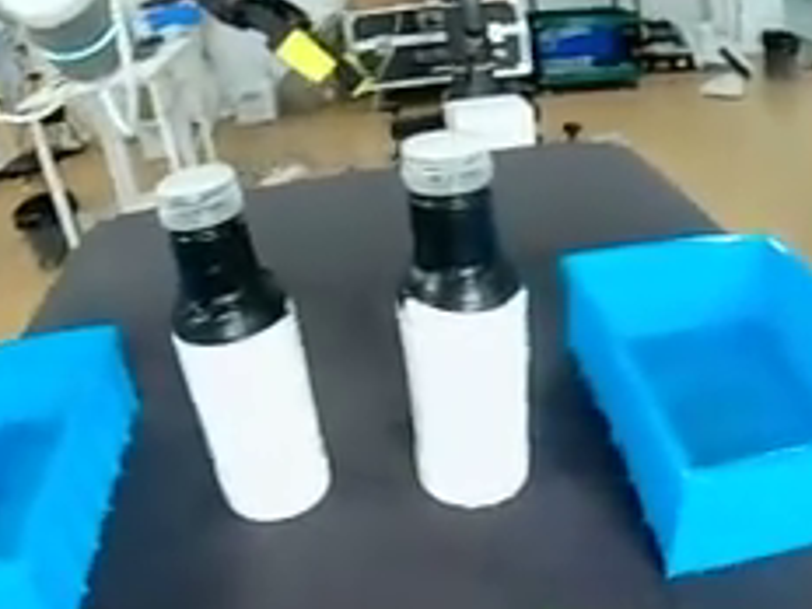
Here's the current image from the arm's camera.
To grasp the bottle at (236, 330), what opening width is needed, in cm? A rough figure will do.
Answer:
6 cm
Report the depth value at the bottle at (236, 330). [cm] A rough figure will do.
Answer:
35 cm
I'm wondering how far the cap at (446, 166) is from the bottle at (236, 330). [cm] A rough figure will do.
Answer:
12 cm
